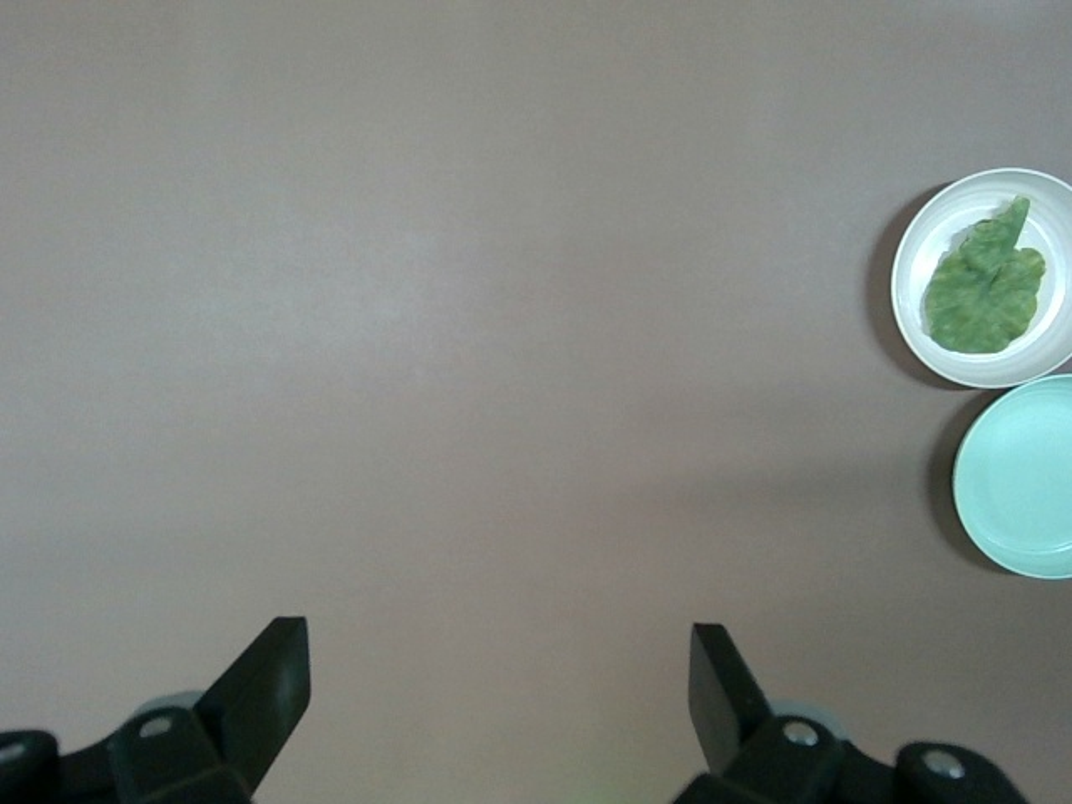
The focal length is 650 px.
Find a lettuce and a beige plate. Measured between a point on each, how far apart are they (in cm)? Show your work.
Lettuce: at (989, 285), depth ≈ 59.9 cm
Beige plate: at (918, 267), depth ≈ 61.0 cm
Offset across the image ≈ 6.3 cm
Depth offset = 61.0 - 59.9 = 1.1 cm
Straight-line distance = √(offset across the image² + depth offset²) = √(6.3² + 1.1²) = 6.4 cm
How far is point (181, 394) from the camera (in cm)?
64.8
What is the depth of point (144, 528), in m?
0.666
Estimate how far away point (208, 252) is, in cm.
63.0
